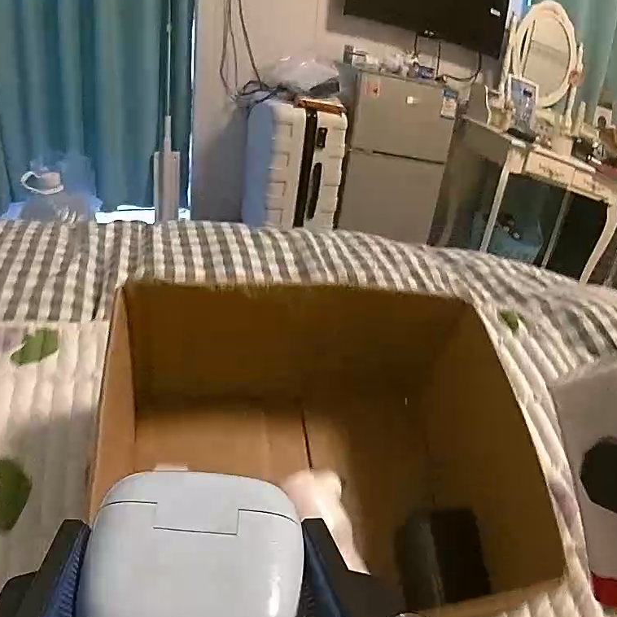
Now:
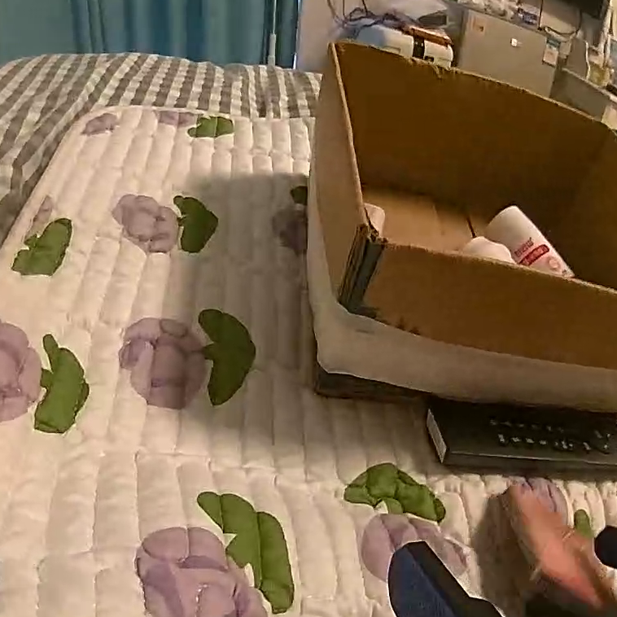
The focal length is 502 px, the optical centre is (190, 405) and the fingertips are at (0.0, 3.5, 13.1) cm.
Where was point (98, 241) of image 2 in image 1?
out of view
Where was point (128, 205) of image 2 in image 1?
out of view
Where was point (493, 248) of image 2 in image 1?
[319, 487]
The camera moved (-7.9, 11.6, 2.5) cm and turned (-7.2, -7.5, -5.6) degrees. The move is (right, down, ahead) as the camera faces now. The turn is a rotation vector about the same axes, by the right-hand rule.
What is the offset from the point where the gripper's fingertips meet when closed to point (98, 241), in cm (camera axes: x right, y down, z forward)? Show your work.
Match in image 1: out of view, so can't triangulate
Depth ≈ 25.9 cm
Right of the camera ≈ -5.0 cm
Down from the camera ≈ -8.9 cm
Offset = (right, down, depth) - fingertips = (-5.0, -8.9, 25.9) - (0.0, 3.5, 13.1) = (-5.0, -12.4, 12.8) cm
Between the fingers? no
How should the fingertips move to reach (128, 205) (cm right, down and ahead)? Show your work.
Match in image 1: out of view, so can't triangulate
Depth ≈ 28.1 cm
Right of the camera ≈ -3.7 cm
Down from the camera ≈ -11.9 cm
Offset = (right, down, depth) - fingertips = (-3.7, -11.9, 28.1) - (0.0, 3.5, 13.1) = (-3.7, -15.4, 15.0) cm
Between the fingers? no
